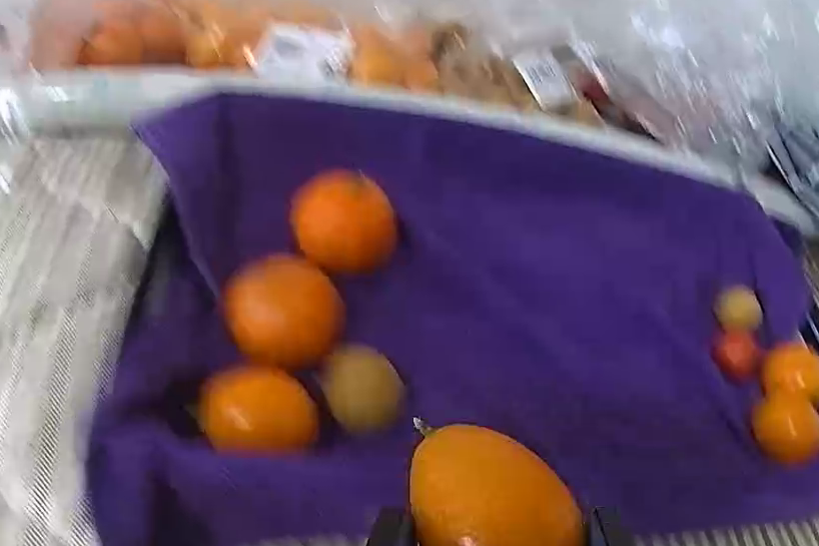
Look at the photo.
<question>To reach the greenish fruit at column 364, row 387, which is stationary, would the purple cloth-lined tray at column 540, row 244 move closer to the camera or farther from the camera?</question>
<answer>closer</answer>
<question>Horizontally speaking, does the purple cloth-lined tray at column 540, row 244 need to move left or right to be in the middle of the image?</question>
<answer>left</answer>
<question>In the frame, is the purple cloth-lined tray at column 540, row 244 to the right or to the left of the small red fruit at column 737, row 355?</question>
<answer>left</answer>
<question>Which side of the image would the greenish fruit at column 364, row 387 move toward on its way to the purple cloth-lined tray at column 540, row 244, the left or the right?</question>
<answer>right</answer>
